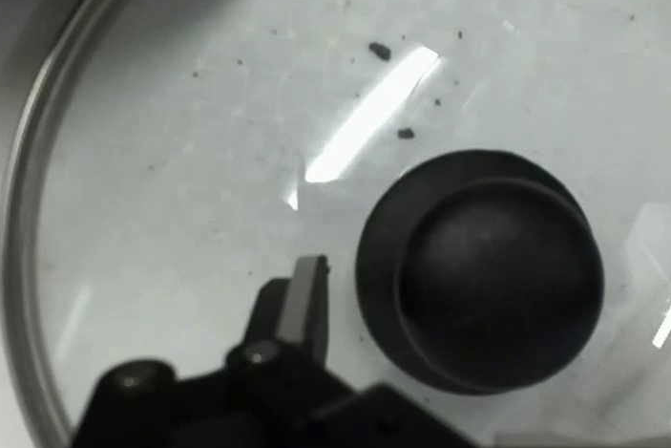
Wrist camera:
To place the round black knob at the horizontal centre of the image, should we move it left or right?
Left.

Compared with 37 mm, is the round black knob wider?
Yes.

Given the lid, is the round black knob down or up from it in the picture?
Down.

